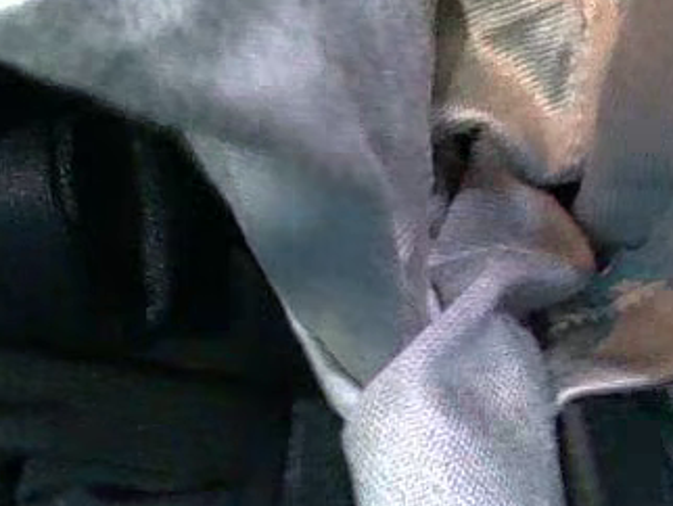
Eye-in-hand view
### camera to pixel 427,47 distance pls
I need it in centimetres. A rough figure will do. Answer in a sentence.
In camera coordinates, pixel 427,47 has a depth of 8 cm.

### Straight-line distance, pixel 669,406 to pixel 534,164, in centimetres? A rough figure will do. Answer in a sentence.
Pixel 669,406 and pixel 534,164 sit about 3 cm from each other.

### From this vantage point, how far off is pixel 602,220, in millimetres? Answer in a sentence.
In camera coordinates, pixel 602,220 has a depth of 84 mm.

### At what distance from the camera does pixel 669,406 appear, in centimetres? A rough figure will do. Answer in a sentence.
The distance from the camera to pixel 669,406 is 9 cm.

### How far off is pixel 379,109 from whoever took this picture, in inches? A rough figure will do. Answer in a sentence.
From the lens, pixel 379,109 is about 3 in away.

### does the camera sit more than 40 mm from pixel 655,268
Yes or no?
Yes.

